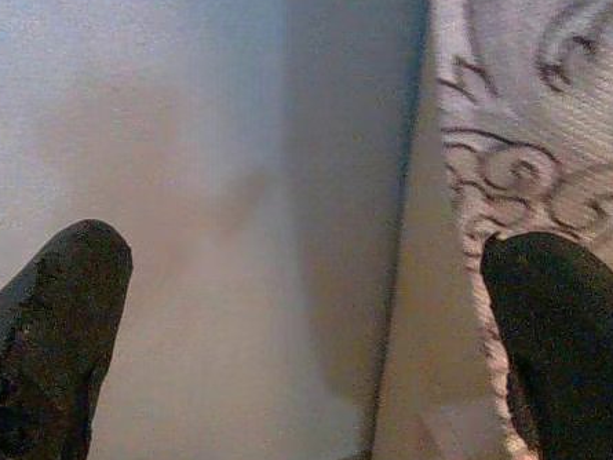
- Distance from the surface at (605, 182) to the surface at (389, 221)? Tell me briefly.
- 29.8 cm
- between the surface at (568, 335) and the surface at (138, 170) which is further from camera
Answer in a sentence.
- The surface at (138, 170) is more distant.
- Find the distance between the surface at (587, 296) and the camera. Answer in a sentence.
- That's 8.0 cm.
